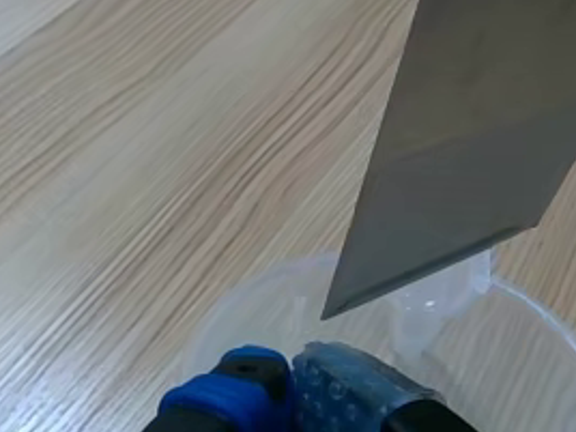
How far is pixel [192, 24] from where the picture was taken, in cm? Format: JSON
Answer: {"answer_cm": 44.9}
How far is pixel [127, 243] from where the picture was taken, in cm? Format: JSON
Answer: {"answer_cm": 32.9}
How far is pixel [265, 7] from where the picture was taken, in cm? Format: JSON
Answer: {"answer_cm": 46.6}
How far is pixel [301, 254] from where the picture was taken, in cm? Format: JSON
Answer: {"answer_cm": 33.3}
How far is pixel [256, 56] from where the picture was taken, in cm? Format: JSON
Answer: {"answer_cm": 43.1}
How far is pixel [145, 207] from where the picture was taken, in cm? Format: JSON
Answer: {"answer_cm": 34.6}
